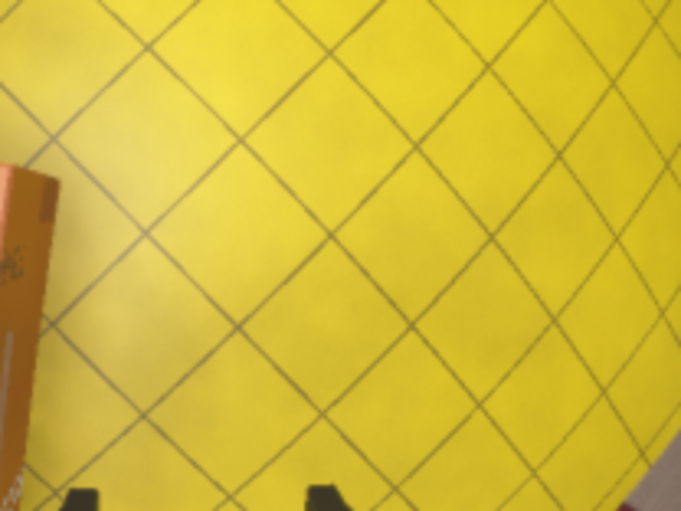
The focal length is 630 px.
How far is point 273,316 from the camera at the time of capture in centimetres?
17.3

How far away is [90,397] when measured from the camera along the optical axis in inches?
6.31

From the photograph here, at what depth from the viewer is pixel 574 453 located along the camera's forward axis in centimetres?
20.5

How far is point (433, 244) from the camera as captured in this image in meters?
0.184

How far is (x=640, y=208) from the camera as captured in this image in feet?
0.675

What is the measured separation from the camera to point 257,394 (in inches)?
6.81

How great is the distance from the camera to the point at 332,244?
176mm

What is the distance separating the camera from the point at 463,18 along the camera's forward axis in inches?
7.22

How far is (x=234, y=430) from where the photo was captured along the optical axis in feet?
0.564
